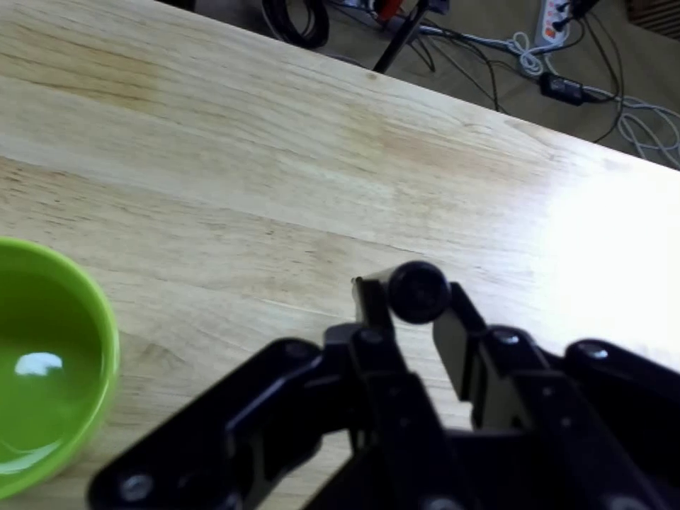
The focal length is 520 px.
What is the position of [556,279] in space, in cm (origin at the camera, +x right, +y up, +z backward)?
(15.9, -1.8, -39.1)

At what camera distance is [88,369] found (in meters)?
0.251

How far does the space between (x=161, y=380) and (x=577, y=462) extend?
229 mm

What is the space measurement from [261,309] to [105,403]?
0.441 ft

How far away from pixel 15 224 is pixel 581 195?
40.2cm

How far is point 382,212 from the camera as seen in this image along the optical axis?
353 millimetres

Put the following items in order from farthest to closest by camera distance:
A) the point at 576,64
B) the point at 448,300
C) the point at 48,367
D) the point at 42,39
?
the point at 576,64 → the point at 42,39 → the point at 48,367 → the point at 448,300

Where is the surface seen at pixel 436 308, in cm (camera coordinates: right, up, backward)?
(2.9, -1.6, -15.9)

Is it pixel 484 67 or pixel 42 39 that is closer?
pixel 42 39

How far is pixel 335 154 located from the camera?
35.5 centimetres

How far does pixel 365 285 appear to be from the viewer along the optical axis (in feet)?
0.541

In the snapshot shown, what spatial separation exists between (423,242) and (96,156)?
21.2cm

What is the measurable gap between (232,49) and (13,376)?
24.2 cm

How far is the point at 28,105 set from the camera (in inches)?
11.34

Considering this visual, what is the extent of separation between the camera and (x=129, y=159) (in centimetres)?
30.0

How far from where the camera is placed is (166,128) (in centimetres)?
31.5

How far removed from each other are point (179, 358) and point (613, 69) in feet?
6.180

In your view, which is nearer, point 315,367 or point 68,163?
point 315,367

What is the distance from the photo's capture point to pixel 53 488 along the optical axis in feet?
0.764

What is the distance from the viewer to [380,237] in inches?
13.60

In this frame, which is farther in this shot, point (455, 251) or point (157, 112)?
point (455, 251)

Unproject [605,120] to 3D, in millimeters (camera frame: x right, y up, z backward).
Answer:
(813, 413, -1635)

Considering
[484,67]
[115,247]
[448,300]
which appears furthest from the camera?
[484,67]
